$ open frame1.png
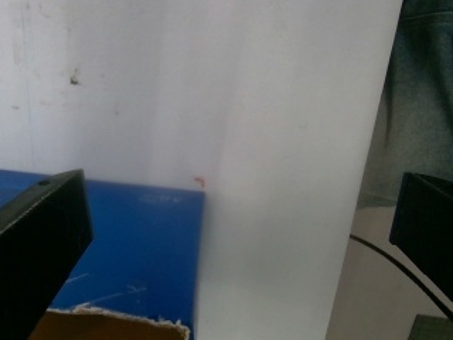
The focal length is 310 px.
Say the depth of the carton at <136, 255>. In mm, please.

Around 168 mm.

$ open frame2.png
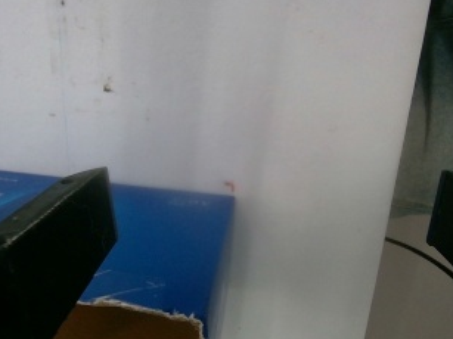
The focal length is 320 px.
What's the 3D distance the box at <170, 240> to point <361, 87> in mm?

They're about 192 mm apart.

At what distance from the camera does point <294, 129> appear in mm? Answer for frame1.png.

268 mm from the camera.

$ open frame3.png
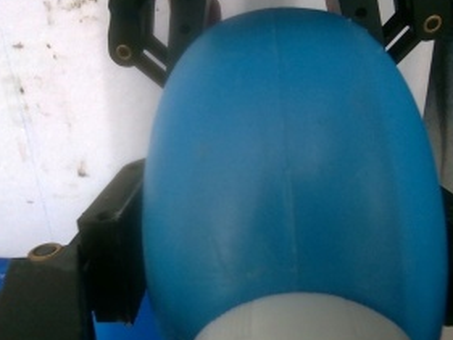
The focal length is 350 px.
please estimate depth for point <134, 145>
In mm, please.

Roughly 271 mm.

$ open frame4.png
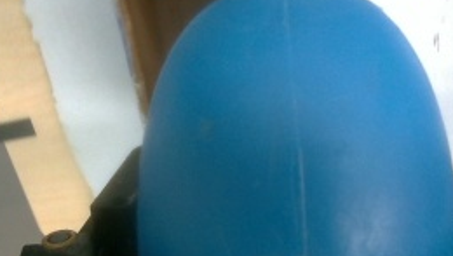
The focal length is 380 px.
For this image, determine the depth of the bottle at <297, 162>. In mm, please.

It's 64 mm away.

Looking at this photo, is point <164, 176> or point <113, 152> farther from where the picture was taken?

Point <113, 152>.

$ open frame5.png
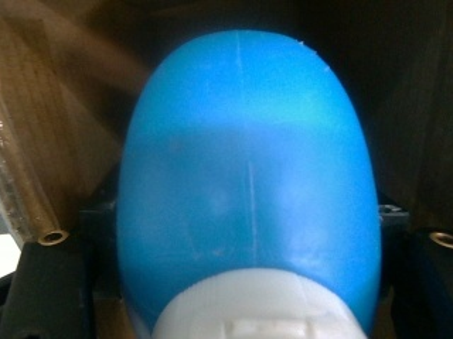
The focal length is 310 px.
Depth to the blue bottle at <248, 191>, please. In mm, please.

Depth: 66 mm.

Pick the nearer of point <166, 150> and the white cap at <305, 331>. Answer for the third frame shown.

The white cap at <305, 331> sits closer.

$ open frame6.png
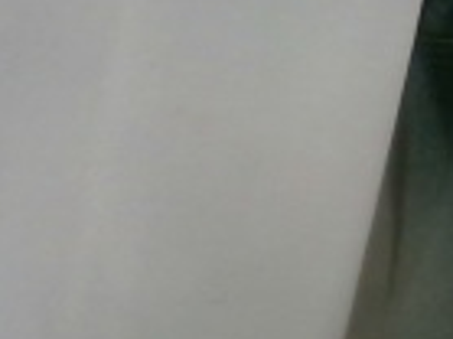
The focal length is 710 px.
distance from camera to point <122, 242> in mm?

283 mm or so.

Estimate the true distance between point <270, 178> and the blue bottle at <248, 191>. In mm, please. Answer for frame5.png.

It's about 5 mm.

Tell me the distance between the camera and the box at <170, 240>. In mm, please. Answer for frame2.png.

Estimated at 204 mm.

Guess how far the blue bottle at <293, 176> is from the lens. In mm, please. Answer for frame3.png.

Approximately 62 mm.

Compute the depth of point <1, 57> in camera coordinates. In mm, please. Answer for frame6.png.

258 mm, roughly.

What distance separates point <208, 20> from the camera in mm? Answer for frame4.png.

I'd say 81 mm.

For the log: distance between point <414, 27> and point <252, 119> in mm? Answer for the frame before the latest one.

Around 58 mm.

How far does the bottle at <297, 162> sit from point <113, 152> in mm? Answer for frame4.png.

I'd say 391 mm.

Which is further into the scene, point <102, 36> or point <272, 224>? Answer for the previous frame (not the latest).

Looks like point <102, 36>.

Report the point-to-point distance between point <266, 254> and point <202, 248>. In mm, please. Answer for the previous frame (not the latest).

Roughly 13 mm in a straight line.

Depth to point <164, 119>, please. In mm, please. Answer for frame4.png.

I'd estimate 74 mm.

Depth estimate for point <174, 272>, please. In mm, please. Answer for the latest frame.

Around 290 mm.

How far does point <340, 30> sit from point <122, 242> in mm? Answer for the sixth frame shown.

It comes to 119 mm.

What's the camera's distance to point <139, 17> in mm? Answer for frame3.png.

87 mm from the camera.

